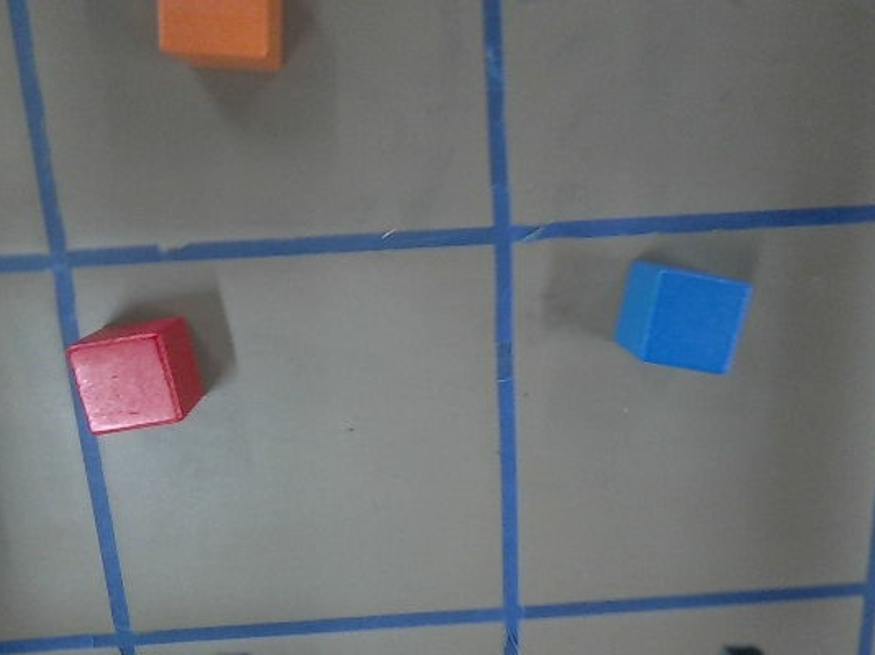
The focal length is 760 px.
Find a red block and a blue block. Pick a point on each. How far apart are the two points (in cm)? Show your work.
Red block: pixel (135, 372), depth ≈ 39.3 cm
Blue block: pixel (680, 318), depth ≈ 39.8 cm
Gap across the image ≈ 28.4 cm
Depth gap = 39.8 − 39.3 = 0.5 cm
Distance = √(gap across the image² + depth gap²) = √(28.4² + 0.5²) = 28.4 cm
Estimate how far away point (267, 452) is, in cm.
45.9
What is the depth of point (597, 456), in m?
0.47
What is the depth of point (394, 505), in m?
0.47
